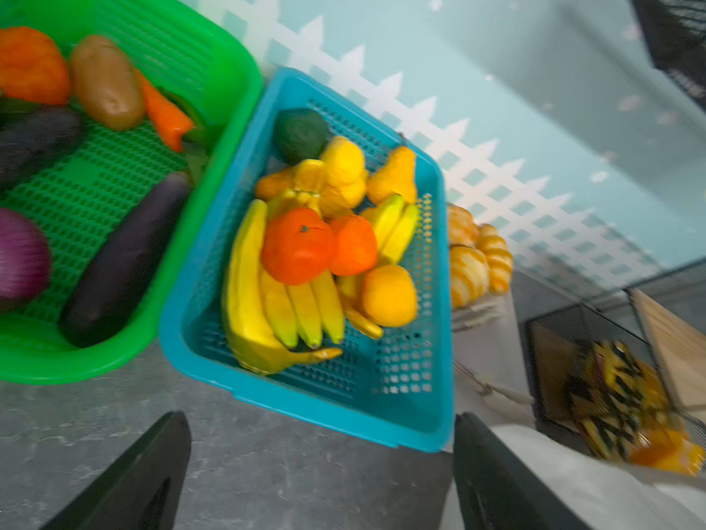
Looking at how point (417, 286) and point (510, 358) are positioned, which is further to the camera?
point (510, 358)

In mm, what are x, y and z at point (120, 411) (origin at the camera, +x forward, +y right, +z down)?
(252, -195, 115)

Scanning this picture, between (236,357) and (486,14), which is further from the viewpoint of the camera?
(486,14)

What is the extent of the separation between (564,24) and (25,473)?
63.3cm

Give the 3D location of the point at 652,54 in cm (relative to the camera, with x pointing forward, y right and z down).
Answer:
(24.5, 21.0, -14.0)

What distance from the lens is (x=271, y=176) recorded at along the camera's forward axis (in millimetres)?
375

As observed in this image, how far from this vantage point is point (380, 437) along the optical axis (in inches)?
10.31

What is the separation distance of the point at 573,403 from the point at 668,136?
0.373 metres

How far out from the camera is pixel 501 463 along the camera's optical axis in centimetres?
7.9

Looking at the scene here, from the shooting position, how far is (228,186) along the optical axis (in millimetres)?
264

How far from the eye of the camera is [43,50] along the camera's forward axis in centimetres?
25.7

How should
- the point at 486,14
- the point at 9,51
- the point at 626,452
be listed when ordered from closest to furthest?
the point at 9,51 < the point at 486,14 < the point at 626,452

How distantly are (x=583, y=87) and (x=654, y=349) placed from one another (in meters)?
0.329

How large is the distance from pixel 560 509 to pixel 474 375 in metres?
0.404

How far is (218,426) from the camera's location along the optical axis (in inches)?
11.38

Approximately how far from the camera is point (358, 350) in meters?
0.399

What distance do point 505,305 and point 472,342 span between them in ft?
0.420

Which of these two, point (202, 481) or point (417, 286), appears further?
point (417, 286)

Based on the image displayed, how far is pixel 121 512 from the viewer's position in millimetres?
63

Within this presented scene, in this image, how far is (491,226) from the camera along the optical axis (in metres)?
0.645

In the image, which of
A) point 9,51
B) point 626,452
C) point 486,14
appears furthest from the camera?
point 626,452

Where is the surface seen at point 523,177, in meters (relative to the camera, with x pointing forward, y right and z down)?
(0.554, 0.275, -0.136)

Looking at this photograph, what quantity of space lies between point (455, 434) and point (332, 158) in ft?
1.081
